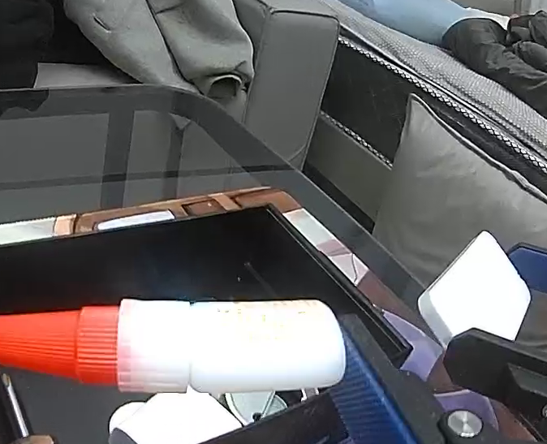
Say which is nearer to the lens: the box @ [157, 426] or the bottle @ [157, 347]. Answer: the bottle
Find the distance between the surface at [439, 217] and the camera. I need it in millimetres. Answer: 780 mm
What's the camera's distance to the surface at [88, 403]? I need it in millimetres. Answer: 223 mm
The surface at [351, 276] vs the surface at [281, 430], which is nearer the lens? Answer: the surface at [281, 430]
